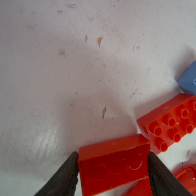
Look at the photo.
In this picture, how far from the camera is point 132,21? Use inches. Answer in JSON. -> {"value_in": 4.1}
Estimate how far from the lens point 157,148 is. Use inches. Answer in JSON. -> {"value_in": 4.0}
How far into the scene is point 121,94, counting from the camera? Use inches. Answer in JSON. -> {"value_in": 4.4}
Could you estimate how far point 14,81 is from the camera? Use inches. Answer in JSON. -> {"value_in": 4.0}
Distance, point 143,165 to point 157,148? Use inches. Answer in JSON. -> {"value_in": 0.9}
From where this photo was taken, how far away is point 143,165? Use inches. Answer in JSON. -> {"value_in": 3.7}
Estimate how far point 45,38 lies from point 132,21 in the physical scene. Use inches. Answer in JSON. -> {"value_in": 3.2}
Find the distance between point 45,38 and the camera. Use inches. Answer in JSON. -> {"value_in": 3.9}
